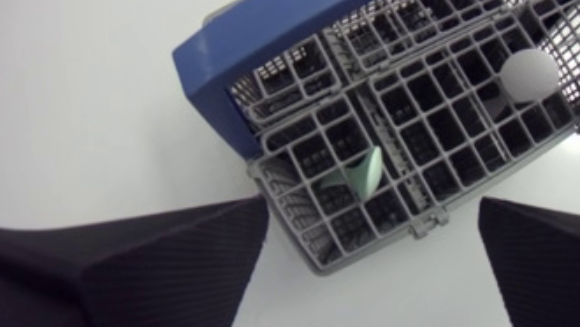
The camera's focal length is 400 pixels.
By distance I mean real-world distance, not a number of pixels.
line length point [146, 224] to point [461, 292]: 268 mm
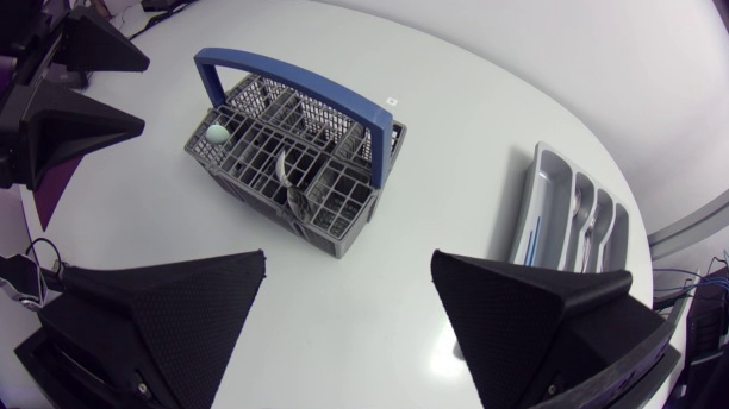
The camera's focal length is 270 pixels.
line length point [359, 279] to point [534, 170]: 314 mm
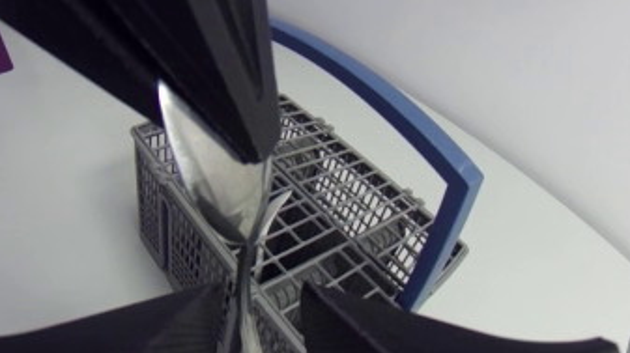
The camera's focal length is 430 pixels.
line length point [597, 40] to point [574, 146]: 170 mm
